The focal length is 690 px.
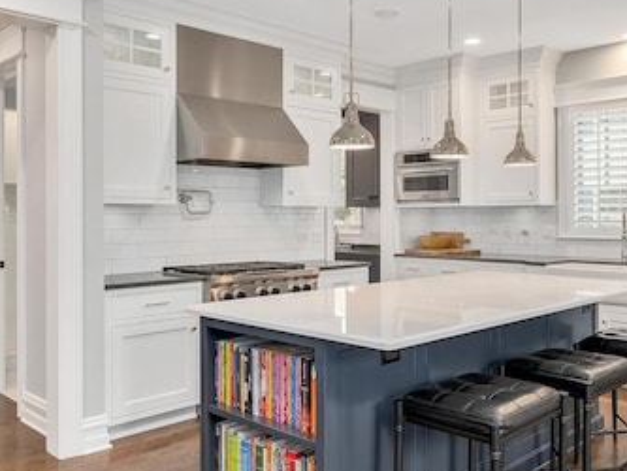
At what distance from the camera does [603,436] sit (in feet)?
12.5

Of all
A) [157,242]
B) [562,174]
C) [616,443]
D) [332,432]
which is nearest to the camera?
[332,432]

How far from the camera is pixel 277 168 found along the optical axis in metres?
5.30

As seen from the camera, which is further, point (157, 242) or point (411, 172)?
point (411, 172)

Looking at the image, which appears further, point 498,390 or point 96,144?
point 96,144

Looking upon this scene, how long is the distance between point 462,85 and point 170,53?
8.67ft

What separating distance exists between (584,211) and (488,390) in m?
3.59

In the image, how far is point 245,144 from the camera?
460cm

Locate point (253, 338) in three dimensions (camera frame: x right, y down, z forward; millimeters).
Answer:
(-248, 427, 2925)

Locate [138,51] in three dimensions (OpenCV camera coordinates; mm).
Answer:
(-1096, -1162, 4381)

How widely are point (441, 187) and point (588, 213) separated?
51.0 inches

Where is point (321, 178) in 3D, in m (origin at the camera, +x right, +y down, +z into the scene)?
(0.07, -0.46, 5.47)

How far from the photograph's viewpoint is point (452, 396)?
2.47 m

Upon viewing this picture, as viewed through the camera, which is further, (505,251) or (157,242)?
(505,251)

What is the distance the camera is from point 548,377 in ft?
9.24

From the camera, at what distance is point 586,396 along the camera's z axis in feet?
8.84

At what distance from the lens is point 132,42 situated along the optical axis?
14.3ft

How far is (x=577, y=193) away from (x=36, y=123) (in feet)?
13.7

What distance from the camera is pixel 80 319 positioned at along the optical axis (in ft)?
12.5

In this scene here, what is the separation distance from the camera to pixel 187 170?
5.06m

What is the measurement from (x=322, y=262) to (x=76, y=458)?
247 centimetres

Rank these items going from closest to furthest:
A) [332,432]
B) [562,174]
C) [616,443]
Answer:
[332,432]
[616,443]
[562,174]

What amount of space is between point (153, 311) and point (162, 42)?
173 cm
